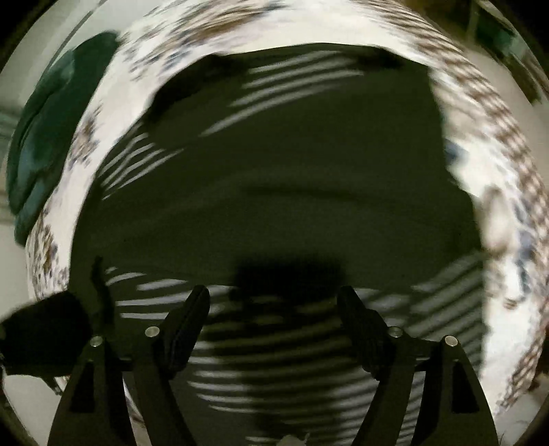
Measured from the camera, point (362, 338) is 75 millimeters away.
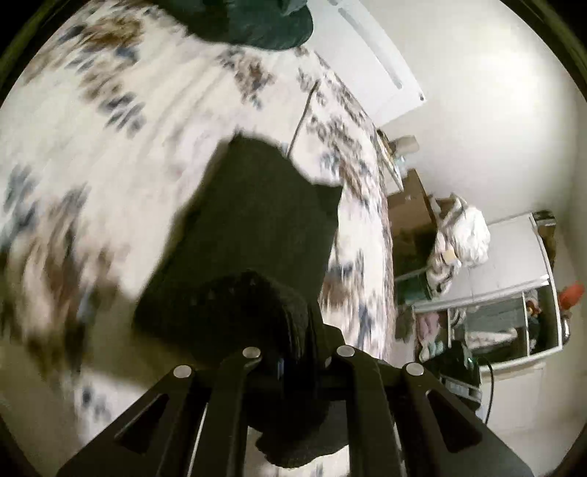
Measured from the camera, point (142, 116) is 215 millimeters away.
